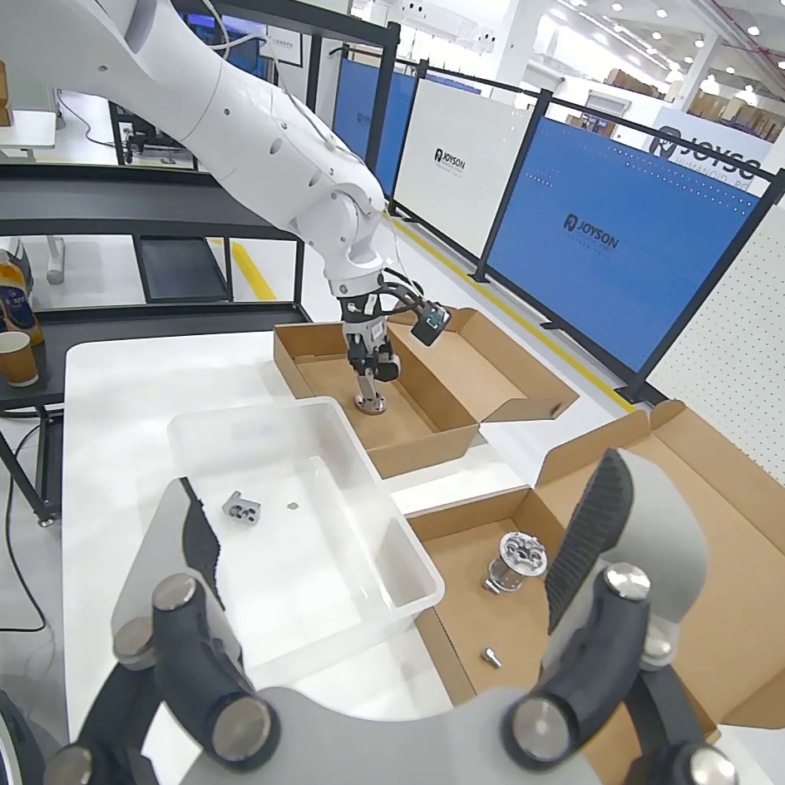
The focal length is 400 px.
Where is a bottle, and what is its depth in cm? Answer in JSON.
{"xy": [7, 277], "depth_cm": 78.2}
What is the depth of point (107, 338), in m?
0.94
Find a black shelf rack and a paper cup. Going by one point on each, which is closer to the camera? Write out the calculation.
Black shelf rack: pixel (91, 204), depth ≈ 66.5 cm
Paper cup: pixel (10, 350), depth ≈ 74.3 cm
Compare the depths: 66.5 < 74.3
Answer: black shelf rack
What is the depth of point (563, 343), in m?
2.29
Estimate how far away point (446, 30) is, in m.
3.99
